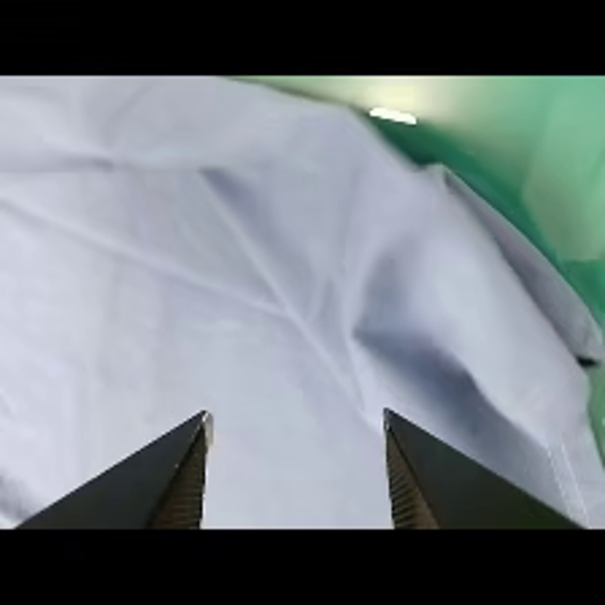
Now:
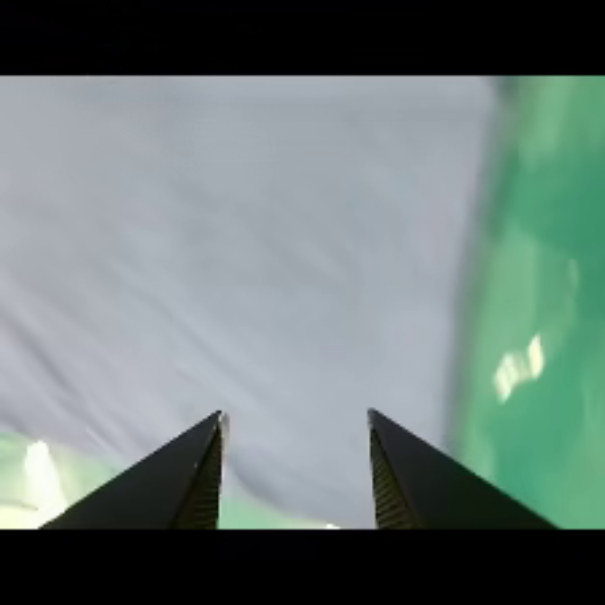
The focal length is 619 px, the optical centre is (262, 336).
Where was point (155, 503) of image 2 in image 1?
on the gripper
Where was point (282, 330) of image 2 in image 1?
out of view
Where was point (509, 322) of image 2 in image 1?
out of view
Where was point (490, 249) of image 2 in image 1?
out of view
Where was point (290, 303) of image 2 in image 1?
out of view
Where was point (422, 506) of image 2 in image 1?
on the gripper
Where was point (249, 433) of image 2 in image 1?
out of view
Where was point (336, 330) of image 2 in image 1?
out of view
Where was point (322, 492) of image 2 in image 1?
out of view
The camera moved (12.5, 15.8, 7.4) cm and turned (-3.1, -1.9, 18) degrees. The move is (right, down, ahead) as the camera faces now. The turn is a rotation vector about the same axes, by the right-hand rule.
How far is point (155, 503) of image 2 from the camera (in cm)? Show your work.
Match in image 1: it moves with the camera, so can't triangulate
Estimated depth ≈ 11.2 cm
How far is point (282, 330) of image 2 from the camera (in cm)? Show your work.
Match in image 1: out of view, so can't triangulate
Estimated depth ≈ 30.2 cm
